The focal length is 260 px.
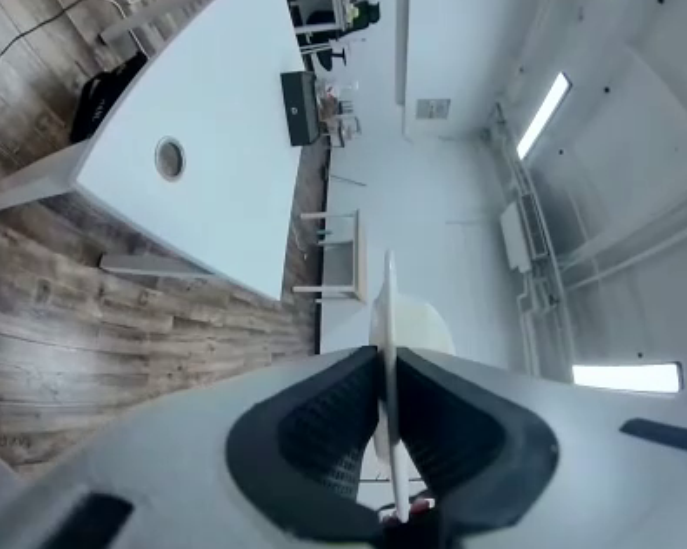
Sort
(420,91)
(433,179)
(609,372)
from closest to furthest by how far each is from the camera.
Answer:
(609,372) → (420,91) → (433,179)

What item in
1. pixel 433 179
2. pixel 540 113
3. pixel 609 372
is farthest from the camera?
pixel 433 179

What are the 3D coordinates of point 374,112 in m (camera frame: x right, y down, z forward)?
(0.445, -2.564, 3.610)

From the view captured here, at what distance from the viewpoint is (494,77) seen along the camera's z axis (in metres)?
2.588

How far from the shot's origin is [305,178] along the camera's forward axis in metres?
3.199

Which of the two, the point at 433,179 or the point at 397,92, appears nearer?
the point at 397,92

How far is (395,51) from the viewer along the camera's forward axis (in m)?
2.558

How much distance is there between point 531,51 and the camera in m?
1.814

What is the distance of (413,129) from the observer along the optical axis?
3858 millimetres

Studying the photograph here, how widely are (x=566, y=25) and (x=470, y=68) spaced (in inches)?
54.49

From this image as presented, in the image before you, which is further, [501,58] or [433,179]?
[433,179]

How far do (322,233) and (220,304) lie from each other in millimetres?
2446

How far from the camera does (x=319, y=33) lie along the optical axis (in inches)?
84.61

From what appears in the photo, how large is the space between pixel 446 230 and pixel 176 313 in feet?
10.956

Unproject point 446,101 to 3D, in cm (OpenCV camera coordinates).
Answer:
(151.1, -258.1, 317.9)

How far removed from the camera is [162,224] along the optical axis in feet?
1.054

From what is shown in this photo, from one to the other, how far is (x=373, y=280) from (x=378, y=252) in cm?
39.7

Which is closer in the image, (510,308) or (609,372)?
(609,372)

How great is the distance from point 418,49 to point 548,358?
422.9 centimetres

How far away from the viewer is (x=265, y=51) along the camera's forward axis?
52.0 cm

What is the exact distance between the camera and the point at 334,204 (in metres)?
3.882

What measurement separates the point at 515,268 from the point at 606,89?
250.4 centimetres

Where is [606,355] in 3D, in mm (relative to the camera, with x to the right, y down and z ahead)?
(2755, 1049, 2042)
